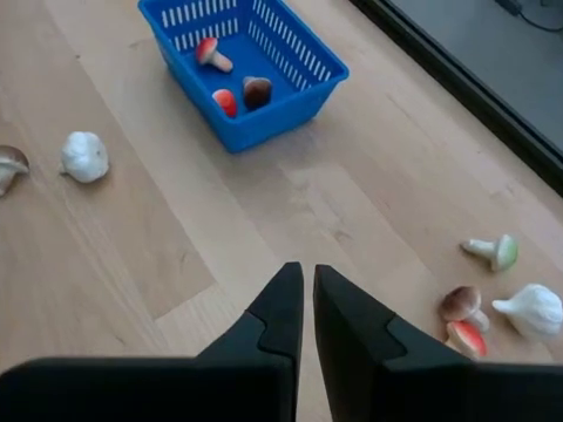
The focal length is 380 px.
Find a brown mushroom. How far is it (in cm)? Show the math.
Pixel: (5, 165)
Endpoints: (4, 146), (9, 187)
Size in the image = sqrt((9 - 4)^2 + (187 - 146)^2) = 41 px
True size: about 2.9 cm
Distance from the camera = focal length * true size / size in the image = 380 * 2.9 / 41 = 26.9 cm
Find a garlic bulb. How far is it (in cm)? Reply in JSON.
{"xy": [83, 155], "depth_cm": 26.9}
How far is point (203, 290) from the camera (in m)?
0.261
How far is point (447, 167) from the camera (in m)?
0.338
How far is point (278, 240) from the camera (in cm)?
28.5
